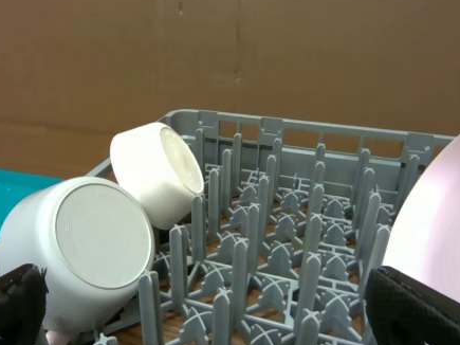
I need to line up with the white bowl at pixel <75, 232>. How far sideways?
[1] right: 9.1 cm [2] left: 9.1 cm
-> [2]
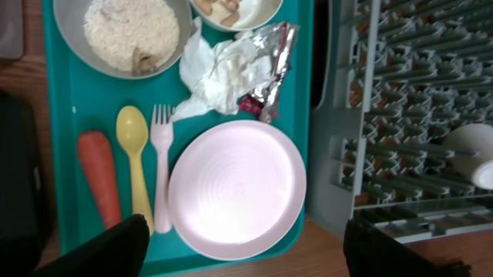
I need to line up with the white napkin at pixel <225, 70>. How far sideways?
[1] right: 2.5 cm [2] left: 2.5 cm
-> [2]
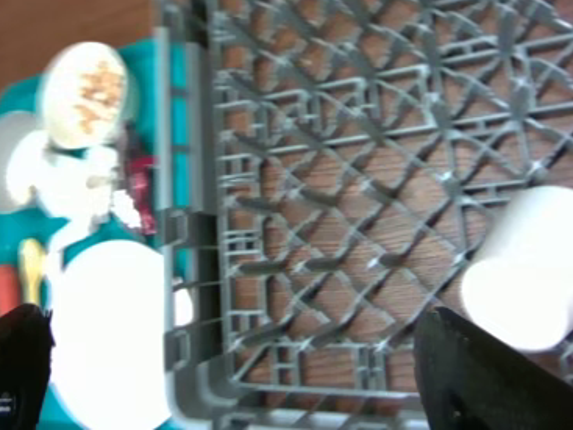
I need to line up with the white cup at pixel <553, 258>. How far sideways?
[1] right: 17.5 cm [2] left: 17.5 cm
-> [1]
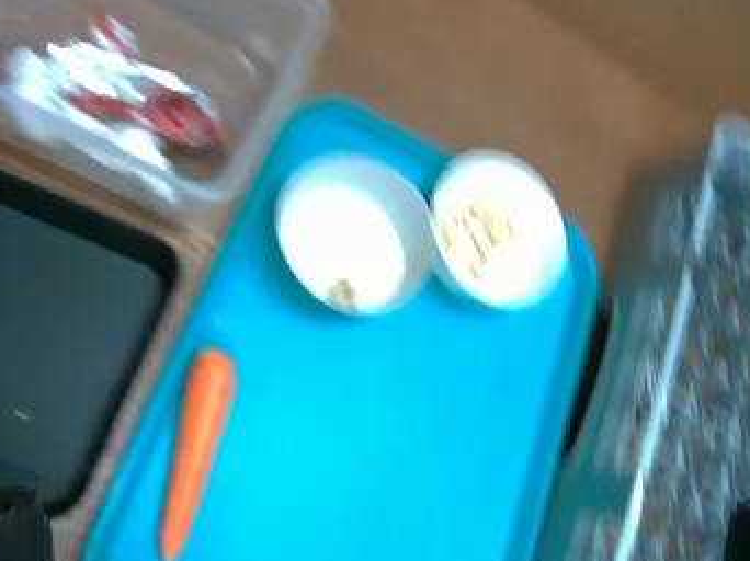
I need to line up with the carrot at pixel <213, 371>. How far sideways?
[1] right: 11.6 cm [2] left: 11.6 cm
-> [2]
